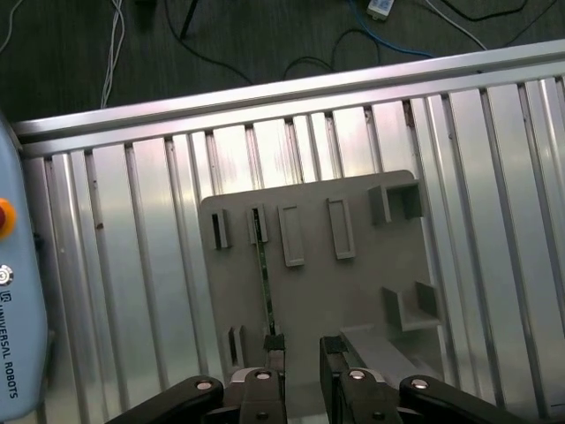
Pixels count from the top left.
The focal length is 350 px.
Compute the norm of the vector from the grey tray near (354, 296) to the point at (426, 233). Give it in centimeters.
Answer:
9.5
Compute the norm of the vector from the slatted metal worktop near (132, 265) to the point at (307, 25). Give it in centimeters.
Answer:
114.5
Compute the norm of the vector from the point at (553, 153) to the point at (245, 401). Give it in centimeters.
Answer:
39.7
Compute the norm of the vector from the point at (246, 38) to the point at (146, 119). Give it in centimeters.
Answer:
99.6
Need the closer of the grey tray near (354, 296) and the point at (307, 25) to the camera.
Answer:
grey tray near (354, 296)
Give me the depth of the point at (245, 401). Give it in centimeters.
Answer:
9.5
